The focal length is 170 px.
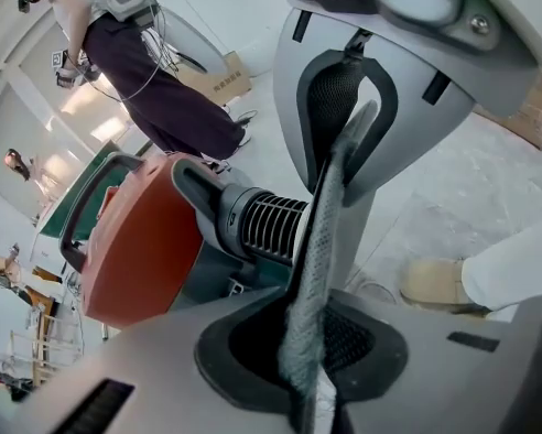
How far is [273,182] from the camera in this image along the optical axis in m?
0.713

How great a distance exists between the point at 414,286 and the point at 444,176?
0.417m

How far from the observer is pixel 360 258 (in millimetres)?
426

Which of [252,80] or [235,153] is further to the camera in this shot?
[252,80]

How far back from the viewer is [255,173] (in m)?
0.795

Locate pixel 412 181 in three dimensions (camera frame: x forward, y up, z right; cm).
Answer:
(44.3, 12.0, 48.6)

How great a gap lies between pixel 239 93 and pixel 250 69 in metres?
0.825

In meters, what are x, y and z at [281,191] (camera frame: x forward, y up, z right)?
(0.668, 0.105, 0.041)

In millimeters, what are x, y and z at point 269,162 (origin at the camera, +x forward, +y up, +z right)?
(795, 269, -12)

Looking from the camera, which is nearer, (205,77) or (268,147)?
(268,147)

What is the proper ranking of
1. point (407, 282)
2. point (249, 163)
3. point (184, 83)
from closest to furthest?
point (407, 282) → point (249, 163) → point (184, 83)

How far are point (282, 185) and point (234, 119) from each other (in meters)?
1.021

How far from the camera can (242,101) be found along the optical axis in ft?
4.983

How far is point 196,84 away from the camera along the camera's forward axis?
1.335 m

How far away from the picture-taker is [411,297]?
1.000ft

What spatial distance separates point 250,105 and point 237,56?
0.752m

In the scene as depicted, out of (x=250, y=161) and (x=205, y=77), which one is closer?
(x=250, y=161)

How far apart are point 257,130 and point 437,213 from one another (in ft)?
3.502

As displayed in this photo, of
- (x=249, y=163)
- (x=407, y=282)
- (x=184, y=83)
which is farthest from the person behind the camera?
(x=184, y=83)

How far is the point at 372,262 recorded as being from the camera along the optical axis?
0.404 metres

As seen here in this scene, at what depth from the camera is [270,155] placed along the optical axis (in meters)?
0.820

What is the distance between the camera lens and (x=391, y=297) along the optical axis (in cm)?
34.1

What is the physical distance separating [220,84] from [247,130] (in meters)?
0.968
